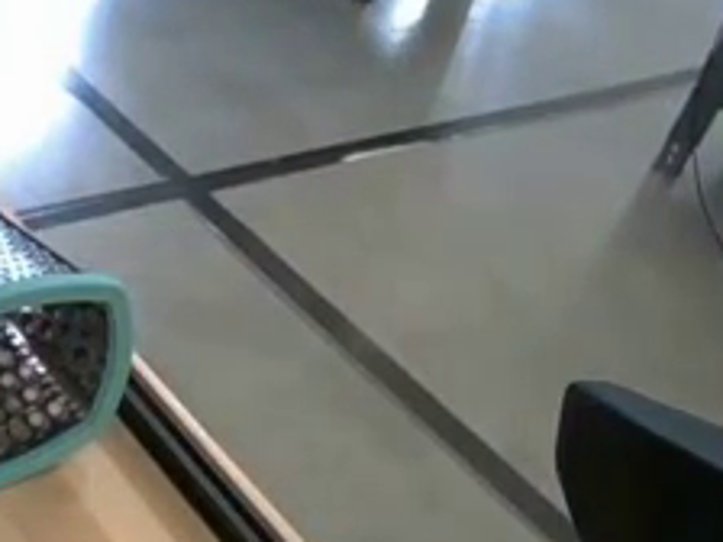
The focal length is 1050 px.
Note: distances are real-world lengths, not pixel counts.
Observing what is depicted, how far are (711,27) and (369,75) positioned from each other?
1776mm

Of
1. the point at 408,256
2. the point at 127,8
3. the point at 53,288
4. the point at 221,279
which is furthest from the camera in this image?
the point at 127,8

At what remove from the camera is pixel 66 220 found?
7.062ft

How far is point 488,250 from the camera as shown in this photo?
2.580 meters

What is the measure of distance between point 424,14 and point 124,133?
4.956 ft

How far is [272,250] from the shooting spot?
230.5cm

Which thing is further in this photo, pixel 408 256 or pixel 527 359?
pixel 408 256

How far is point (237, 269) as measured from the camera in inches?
87.01

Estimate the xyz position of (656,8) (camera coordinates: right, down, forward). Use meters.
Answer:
(1.110, -1.025, 4.381)

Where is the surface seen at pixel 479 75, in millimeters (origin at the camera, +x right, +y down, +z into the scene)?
(341, -603, 3371)

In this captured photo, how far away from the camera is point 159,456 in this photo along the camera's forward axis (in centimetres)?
58.6

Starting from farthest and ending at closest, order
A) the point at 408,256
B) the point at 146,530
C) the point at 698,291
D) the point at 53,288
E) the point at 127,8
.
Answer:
the point at 127,8, the point at 698,291, the point at 408,256, the point at 146,530, the point at 53,288

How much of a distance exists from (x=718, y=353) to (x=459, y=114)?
1002mm

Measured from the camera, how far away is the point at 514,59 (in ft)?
11.629

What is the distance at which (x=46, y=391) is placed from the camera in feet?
1.863

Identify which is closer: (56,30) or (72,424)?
(72,424)

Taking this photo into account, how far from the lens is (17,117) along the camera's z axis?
2408 mm

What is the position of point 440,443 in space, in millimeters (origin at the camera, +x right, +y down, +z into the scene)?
(132, 315, 1992)

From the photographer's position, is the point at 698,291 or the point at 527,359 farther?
the point at 698,291

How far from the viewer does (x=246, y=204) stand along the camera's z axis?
241.2cm

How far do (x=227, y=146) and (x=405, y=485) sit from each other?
106.6cm

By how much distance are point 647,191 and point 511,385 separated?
42.59 inches

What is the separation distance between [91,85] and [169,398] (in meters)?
2.168
